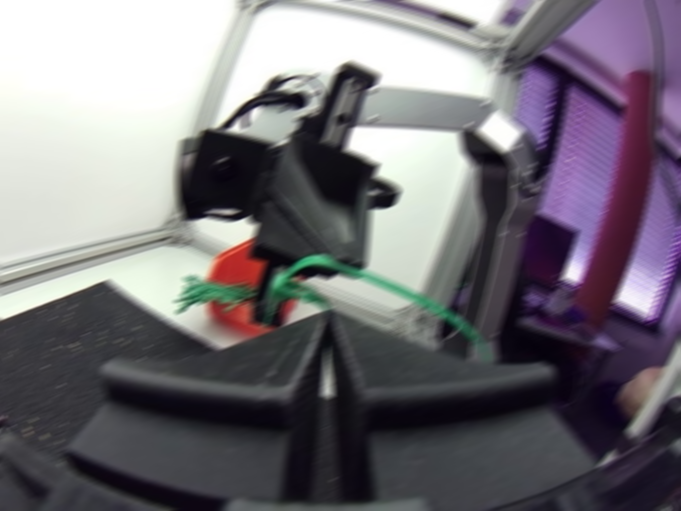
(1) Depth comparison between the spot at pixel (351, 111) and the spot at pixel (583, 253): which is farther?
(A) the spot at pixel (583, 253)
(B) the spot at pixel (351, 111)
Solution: A
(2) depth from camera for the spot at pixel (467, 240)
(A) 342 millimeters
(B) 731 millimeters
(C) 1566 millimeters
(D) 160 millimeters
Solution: B
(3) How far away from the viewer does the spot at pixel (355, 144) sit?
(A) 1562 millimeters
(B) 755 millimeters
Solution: B
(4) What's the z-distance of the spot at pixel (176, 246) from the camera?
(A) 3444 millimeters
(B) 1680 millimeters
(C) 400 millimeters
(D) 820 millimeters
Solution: D
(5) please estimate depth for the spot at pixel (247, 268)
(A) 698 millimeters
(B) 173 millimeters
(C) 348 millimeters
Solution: A
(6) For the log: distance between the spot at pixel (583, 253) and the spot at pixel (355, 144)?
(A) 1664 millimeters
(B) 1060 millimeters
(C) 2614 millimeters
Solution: C
